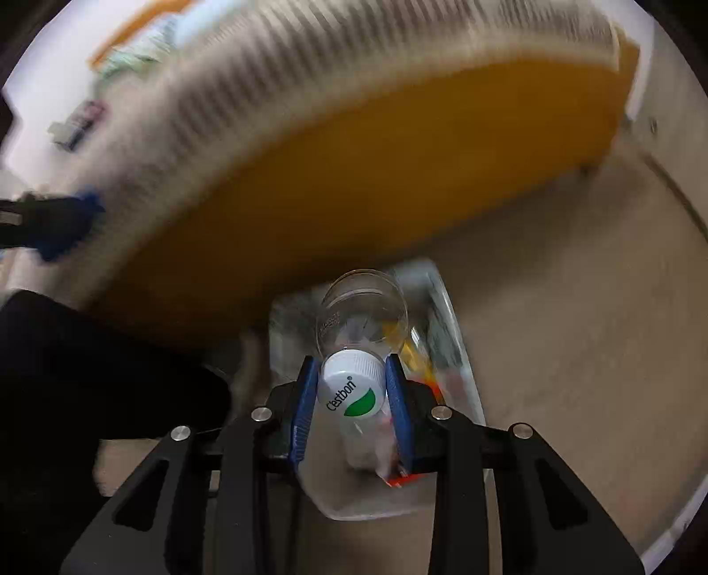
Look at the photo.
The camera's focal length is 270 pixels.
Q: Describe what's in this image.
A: A black gripper with blue fingertips holds a clear bottle by its white cap above an open bin of rubbish, next to a wooden-sided bed with a striped cover.
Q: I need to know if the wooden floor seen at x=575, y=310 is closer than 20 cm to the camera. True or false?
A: False.
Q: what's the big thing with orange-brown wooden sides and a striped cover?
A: a bed
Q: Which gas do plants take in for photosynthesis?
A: carbon dioxide
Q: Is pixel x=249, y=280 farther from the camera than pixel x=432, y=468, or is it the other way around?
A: Pixel x=249, y=280.
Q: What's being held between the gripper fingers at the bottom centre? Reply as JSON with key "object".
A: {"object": "clear plastic bottle with a white cap"}
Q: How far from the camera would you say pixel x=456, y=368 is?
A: 27.8 cm from the camera.
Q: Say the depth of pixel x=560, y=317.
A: Roughly 39.6 cm.
